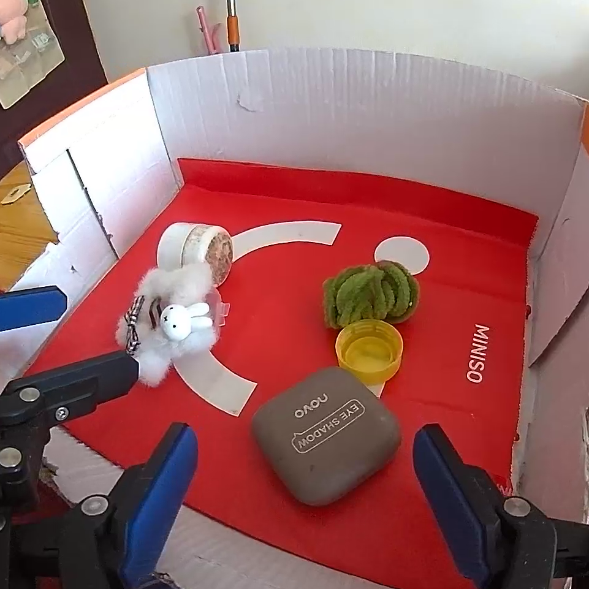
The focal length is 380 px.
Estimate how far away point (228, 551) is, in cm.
11.2
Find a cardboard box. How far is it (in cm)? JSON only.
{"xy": [342, 100], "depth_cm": 19.0}
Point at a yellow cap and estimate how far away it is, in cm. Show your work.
Location: (368, 352)
Opposite edges: (343, 327), (397, 371)
Size in pixels = √((397 - 343)² + (371 - 327)²) = 70 px
Physical size ≈ 3.3 cm
Distance = focal length · physical size / size in pixels = 380 · 3.3 / 70 = 17.9 cm
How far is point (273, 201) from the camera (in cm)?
25.7
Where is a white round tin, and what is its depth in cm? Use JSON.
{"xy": [195, 250], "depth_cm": 18.8}
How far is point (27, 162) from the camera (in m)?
0.151
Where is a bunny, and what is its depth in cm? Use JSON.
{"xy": [174, 320], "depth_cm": 15.7}
